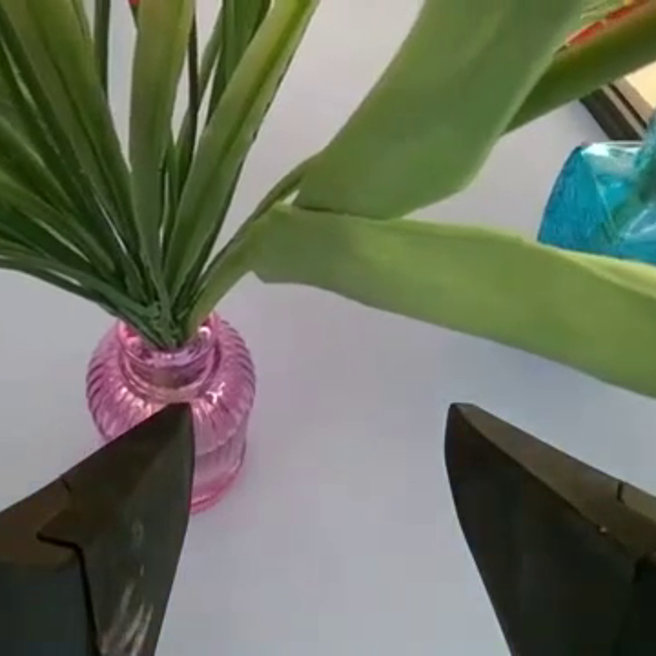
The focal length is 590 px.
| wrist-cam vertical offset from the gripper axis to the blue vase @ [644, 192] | up by 19 mm |
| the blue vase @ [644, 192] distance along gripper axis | 185 mm |
